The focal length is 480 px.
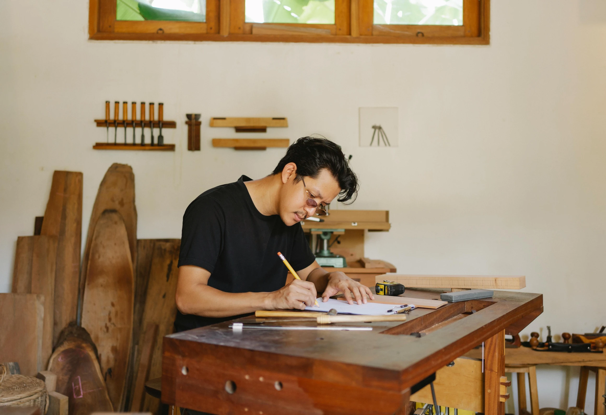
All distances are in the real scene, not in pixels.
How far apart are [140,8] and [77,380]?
264 centimetres

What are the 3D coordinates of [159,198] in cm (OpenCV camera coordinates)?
(-103, -7, 346)

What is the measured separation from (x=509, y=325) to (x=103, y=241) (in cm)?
262

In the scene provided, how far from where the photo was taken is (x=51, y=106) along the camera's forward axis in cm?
348

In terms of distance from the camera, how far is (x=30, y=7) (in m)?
3.49

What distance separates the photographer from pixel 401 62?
352 centimetres

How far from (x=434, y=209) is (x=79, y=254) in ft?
8.24

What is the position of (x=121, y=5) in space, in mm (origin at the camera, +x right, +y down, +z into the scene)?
(-1356, -1506, 3582)

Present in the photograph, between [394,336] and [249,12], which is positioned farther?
[249,12]

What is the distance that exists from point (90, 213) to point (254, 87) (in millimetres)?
1474

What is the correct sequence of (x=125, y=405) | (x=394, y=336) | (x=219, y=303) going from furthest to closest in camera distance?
(x=125, y=405)
(x=219, y=303)
(x=394, y=336)

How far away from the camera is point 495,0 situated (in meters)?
3.51

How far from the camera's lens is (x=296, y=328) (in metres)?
1.25

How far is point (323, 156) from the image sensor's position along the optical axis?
69.0 inches

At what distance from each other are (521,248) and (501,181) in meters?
0.50

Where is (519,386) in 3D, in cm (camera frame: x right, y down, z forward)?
(145, 120, 321)

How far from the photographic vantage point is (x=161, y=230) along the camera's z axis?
3451 millimetres

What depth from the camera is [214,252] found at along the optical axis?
64.2 inches

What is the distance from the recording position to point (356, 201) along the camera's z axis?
11.4 feet

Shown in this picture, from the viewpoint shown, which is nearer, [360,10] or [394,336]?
[394,336]

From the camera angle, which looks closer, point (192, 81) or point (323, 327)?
point (323, 327)

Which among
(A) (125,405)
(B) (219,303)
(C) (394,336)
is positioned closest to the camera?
(C) (394,336)

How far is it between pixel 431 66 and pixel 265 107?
4.09 ft
